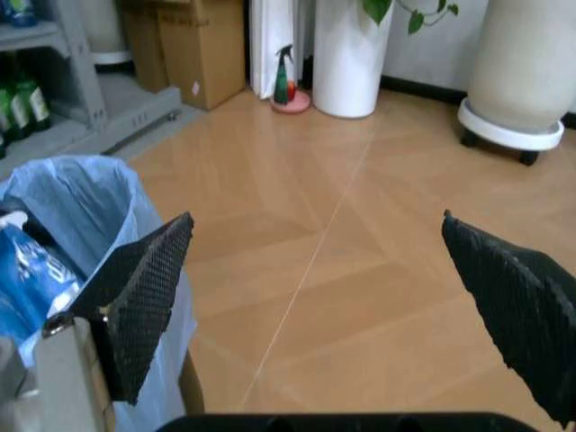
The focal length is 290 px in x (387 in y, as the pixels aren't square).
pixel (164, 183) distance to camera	1054 mm
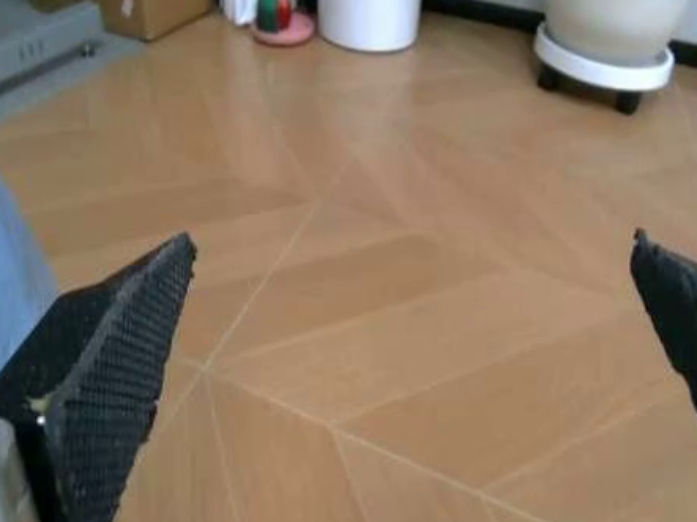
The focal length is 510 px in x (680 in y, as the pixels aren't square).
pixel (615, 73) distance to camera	1389 mm
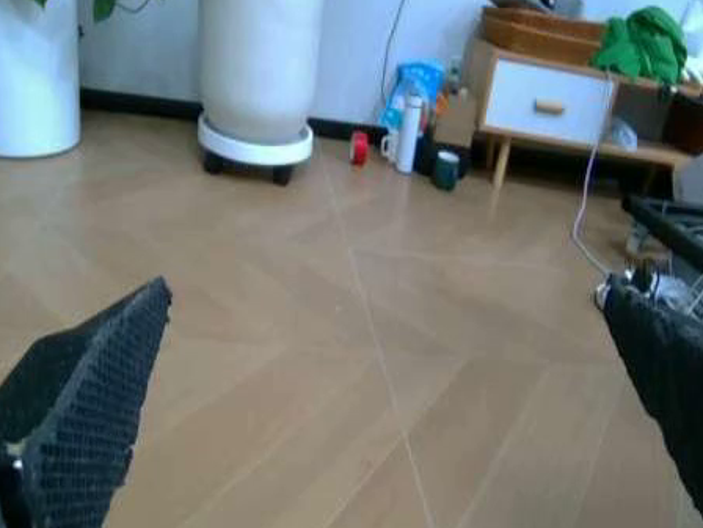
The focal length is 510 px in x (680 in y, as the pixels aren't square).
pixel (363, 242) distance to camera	1478 mm
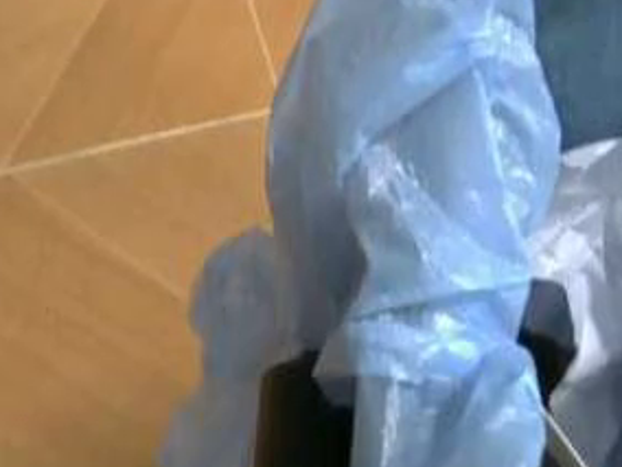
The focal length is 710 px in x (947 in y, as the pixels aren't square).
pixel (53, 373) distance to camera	441 mm
